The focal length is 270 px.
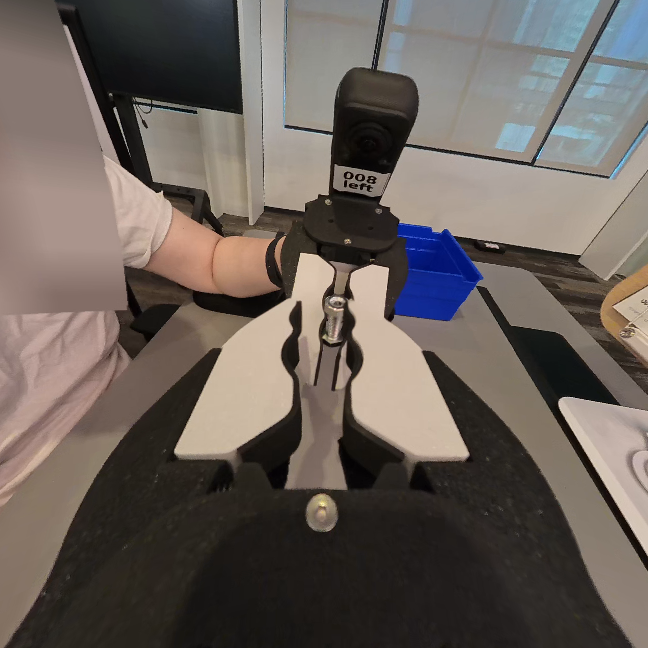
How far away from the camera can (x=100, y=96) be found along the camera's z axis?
55.2 centimetres

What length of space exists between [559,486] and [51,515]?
1.635 feet

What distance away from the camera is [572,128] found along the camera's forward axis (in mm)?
2268

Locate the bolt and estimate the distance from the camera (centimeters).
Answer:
(331, 326), 16.4 centimeters

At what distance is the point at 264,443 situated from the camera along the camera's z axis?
0.215 feet

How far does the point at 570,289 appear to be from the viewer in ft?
7.643

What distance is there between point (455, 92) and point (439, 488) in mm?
3060

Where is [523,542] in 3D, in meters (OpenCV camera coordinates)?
(0.036, 0.039, 0.049)

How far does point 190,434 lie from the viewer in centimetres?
6.6

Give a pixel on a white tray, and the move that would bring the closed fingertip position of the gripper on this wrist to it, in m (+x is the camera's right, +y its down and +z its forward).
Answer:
(603, 456), offset (0.338, 0.169, 0.185)

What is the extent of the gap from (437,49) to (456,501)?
9.960ft

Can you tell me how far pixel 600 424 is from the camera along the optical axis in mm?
362

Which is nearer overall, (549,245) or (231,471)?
(231,471)

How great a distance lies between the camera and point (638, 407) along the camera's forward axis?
1.307ft

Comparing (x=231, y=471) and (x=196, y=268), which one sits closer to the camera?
(x=231, y=471)

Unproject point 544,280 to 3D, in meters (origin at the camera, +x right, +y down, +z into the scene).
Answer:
(1.958, -0.381, 2.410)

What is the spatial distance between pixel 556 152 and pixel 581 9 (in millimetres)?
870

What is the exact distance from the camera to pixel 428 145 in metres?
2.445

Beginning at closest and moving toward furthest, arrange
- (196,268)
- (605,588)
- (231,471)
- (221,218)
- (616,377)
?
(231,471) < (605,588) < (196,268) < (616,377) < (221,218)
